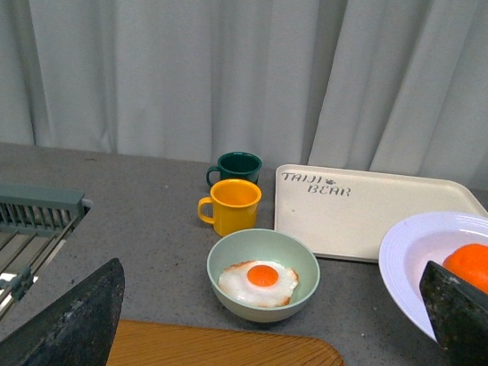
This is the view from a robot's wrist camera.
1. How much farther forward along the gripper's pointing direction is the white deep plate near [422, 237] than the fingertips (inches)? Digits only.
12
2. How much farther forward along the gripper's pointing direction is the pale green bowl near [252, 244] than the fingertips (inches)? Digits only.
12
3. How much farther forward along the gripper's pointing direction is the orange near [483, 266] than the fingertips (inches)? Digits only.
9
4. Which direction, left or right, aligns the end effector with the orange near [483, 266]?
right
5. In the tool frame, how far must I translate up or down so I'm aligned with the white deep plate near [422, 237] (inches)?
8 down
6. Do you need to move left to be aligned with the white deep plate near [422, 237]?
No.
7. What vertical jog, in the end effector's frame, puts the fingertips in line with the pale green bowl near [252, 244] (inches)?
9 down
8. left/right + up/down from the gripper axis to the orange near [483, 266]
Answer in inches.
10 right; 7 down
